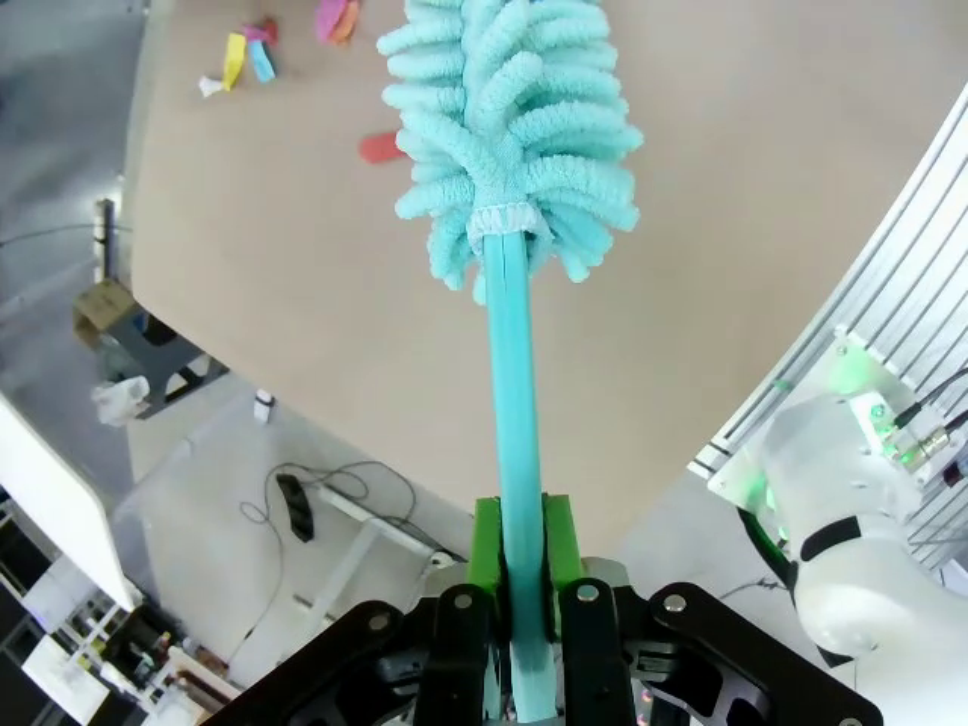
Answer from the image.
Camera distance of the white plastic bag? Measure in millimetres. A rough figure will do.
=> It's about 1379 mm away.
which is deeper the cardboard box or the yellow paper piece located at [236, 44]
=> The cardboard box is further.
